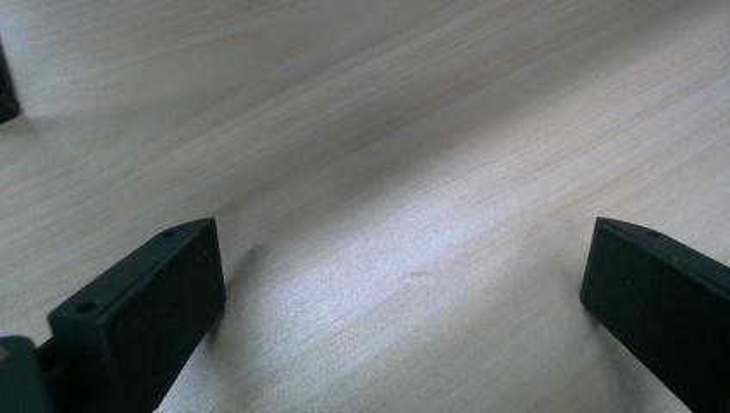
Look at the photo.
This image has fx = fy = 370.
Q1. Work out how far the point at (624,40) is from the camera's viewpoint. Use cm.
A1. 17.9 centimeters

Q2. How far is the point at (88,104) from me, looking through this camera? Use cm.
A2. 15.6 centimeters

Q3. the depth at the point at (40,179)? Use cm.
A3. 14.0 centimeters

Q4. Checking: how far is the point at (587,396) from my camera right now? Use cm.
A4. 11.2 centimeters

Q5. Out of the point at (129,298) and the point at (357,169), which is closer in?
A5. the point at (129,298)

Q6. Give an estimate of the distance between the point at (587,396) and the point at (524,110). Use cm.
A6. 10.9 centimeters

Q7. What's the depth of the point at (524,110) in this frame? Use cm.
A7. 15.8 centimeters

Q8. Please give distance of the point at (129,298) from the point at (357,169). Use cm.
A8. 9.6 centimeters

